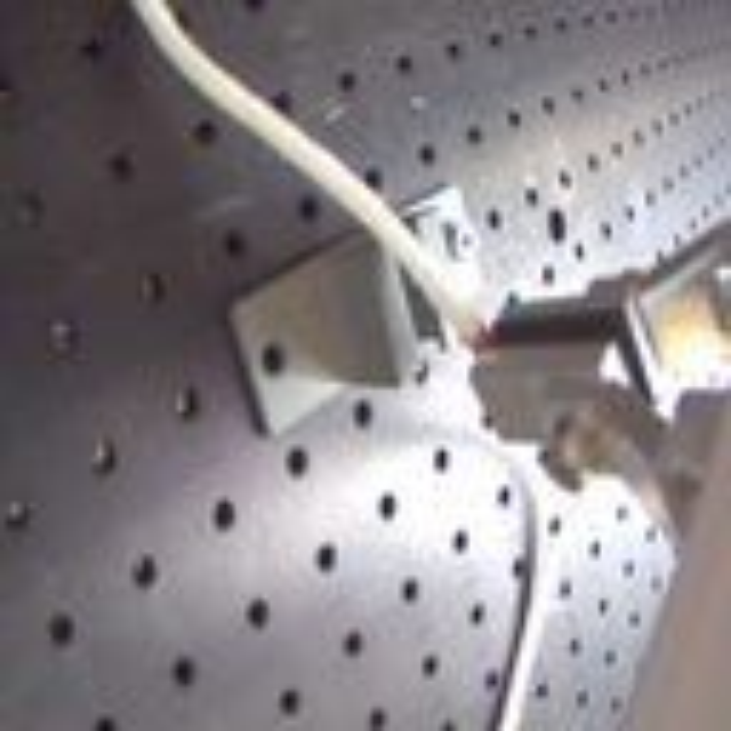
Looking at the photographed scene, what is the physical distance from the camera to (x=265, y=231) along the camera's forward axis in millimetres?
163

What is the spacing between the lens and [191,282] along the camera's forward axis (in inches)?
5.96

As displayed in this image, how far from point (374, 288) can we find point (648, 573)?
226 millimetres

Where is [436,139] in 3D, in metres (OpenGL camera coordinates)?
(0.022, 0.059, -0.198)

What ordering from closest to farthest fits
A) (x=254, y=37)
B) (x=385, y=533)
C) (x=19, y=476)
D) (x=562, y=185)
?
(x=19, y=476) → (x=254, y=37) → (x=385, y=533) → (x=562, y=185)

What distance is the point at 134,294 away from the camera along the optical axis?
143mm

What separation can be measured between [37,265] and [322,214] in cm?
8.1

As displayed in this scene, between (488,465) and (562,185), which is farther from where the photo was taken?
(562,185)

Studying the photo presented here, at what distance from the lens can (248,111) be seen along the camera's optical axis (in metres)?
0.135

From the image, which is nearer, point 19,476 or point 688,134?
point 19,476

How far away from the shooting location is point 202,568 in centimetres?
15.5

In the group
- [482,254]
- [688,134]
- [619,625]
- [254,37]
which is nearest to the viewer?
[254,37]

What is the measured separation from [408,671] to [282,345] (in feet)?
0.318

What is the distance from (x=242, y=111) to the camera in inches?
5.31

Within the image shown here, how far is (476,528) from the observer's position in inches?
8.39

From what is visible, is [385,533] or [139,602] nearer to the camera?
[139,602]

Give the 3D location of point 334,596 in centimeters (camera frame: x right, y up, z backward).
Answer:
(-1.1, -5.2, -17.9)

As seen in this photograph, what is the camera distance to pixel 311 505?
174mm

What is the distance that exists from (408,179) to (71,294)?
0.108 meters

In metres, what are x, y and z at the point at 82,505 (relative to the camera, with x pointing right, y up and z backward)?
(-0.072, -0.025, -0.136)

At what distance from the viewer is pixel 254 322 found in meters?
0.158

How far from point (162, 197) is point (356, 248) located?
5.2 cm

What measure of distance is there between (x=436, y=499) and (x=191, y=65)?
129mm
